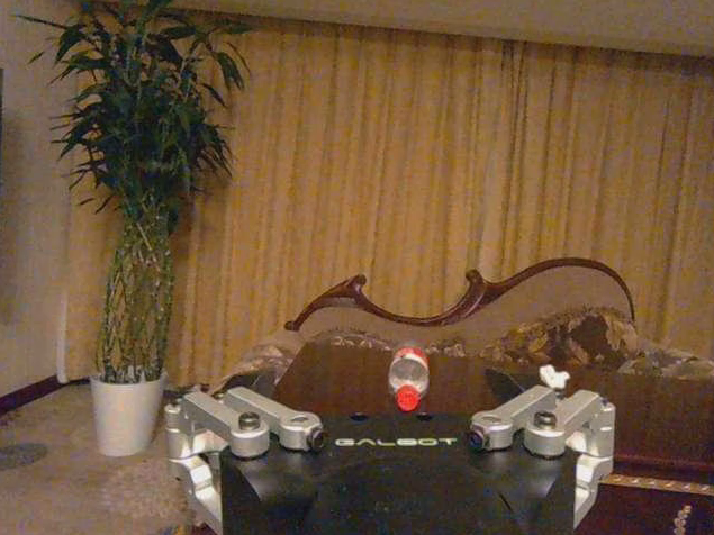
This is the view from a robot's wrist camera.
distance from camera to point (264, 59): 2.61 metres.
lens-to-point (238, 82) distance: 2.15 metres.
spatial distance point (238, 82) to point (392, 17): 0.95 metres.
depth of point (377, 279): 2.67 metres.
